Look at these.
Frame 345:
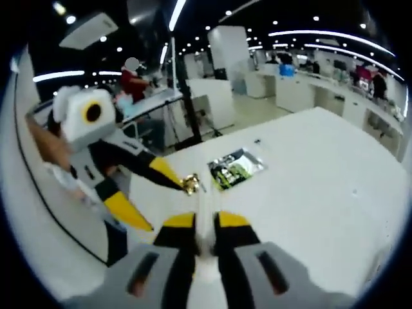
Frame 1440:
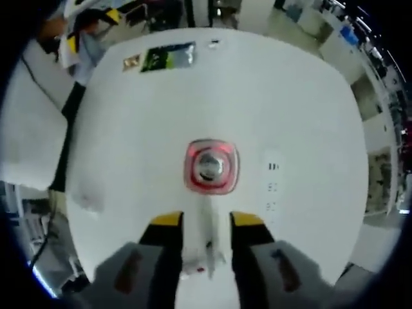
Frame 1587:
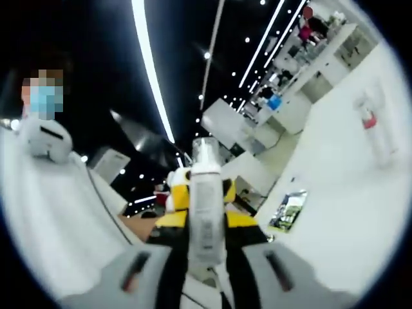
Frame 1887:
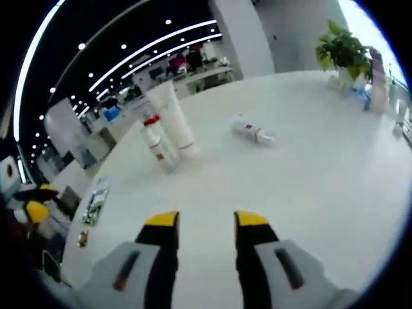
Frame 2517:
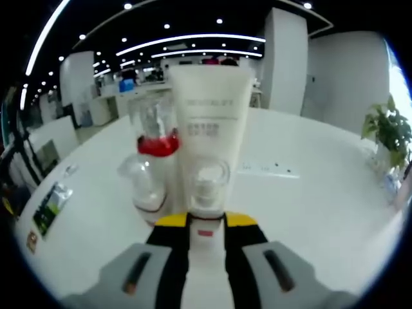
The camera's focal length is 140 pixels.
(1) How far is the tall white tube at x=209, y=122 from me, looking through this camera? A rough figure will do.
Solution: 0.09 meters
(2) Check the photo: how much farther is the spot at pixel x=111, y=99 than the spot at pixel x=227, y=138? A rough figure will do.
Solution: 2.53 meters
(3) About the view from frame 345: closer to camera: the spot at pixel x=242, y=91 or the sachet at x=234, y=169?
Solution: the sachet at x=234, y=169
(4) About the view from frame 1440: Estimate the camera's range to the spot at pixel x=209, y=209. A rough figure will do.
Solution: 0.24 meters
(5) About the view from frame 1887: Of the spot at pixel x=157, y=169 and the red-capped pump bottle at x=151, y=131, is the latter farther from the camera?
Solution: no
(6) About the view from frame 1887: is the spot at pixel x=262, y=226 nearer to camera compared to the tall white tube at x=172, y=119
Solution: yes
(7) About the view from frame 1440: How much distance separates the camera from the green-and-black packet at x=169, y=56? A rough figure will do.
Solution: 0.30 meters
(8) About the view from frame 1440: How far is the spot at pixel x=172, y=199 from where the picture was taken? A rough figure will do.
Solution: 0.24 meters
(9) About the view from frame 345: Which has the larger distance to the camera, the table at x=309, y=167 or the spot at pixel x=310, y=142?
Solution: the spot at pixel x=310, y=142
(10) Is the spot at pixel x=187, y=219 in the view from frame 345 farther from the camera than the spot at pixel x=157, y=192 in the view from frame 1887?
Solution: no
